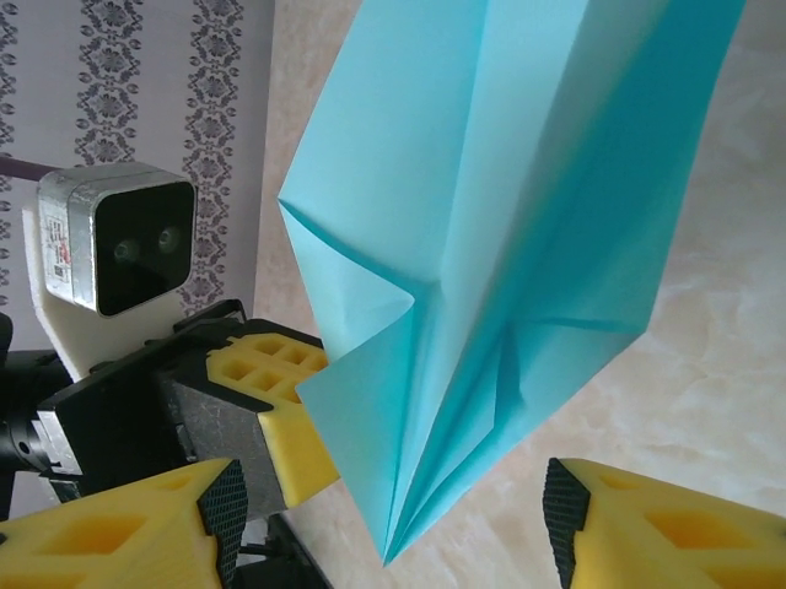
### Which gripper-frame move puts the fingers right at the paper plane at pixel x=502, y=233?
right 1.0 in, up 1.5 in and forward 1.5 in

